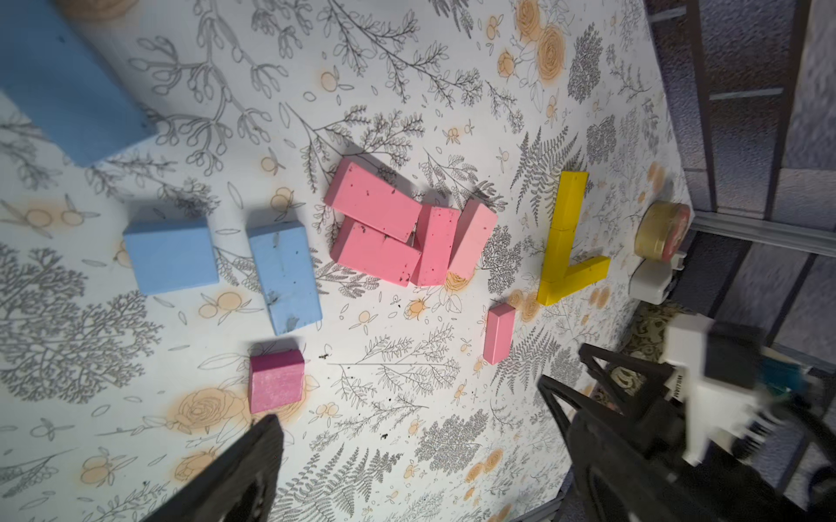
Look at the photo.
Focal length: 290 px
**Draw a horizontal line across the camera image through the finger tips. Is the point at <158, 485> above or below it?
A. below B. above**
A.

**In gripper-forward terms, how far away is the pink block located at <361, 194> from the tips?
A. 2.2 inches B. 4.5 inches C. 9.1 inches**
B.

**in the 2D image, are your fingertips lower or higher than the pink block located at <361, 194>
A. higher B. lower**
B.

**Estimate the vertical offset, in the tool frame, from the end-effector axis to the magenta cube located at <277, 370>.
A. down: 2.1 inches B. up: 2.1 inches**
A.

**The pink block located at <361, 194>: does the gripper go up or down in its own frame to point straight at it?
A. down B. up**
B.

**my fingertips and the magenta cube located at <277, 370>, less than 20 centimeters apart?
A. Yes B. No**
A.

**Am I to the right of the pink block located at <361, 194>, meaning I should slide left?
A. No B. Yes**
B.

